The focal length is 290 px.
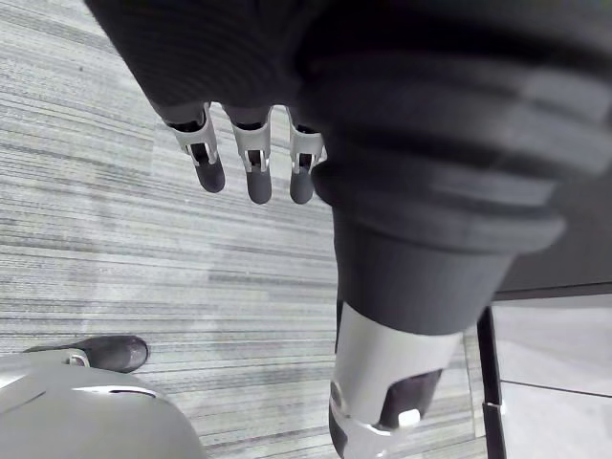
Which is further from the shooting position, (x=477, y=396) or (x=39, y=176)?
(x=477, y=396)

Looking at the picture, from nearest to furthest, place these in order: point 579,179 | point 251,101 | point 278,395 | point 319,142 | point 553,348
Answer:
1. point 579,179
2. point 251,101
3. point 319,142
4. point 278,395
5. point 553,348

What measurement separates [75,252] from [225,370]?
35.7 centimetres

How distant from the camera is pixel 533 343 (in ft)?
2.868

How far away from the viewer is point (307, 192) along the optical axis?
181mm

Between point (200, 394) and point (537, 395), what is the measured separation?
3.074 ft

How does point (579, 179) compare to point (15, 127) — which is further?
point (15, 127)

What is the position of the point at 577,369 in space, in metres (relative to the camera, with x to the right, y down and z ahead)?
(0.711, 0.355, 0.777)

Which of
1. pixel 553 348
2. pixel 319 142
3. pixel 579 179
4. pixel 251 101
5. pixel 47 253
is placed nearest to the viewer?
pixel 579 179

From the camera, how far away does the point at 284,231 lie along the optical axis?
0.726 m

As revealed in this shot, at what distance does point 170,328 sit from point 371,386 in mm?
597

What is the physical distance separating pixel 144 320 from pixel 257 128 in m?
0.538

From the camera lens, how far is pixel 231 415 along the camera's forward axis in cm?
58.8

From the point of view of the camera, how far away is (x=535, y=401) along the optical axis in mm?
853

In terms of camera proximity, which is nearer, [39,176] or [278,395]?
[39,176]

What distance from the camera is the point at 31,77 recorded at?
534 millimetres

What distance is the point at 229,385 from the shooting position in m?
0.597

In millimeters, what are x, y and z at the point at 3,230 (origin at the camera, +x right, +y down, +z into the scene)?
(-519, -12, 477)

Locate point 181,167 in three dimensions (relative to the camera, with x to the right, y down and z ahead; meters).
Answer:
(-0.292, -0.155, 0.636)

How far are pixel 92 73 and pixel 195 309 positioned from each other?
20.71 inches

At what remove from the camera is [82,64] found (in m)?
0.582

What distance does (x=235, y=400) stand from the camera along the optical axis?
23.50 inches

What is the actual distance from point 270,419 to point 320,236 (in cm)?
43.7
